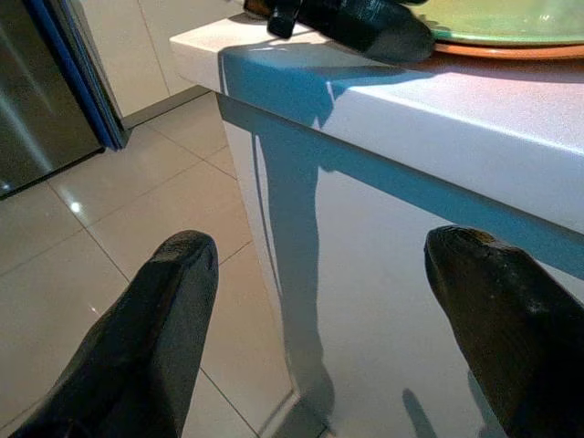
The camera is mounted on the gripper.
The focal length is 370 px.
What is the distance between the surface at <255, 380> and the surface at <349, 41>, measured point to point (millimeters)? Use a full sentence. The actual distance between the surface at <255, 380> and the surface at <349, 41> is close to 836mm.
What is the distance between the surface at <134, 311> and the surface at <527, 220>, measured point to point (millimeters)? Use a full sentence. The actual distance between the surface at <134, 311> and the surface at <527, 220> is close to 183mm.
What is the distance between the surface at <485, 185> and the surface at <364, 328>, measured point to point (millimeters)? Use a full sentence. The actual distance between the surface at <485, 185> and the surface at <364, 328> is close to 246mm.
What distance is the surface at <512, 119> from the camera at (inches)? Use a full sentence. The surface at <512, 119> sits 6.3in from the camera.
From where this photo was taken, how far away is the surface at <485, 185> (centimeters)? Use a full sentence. Relative to the camera, the surface at <485, 185> sits at a depth of 17.5cm.
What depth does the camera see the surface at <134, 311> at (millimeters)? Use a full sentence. From the viewpoint of this photo, the surface at <134, 311> is 65mm away.
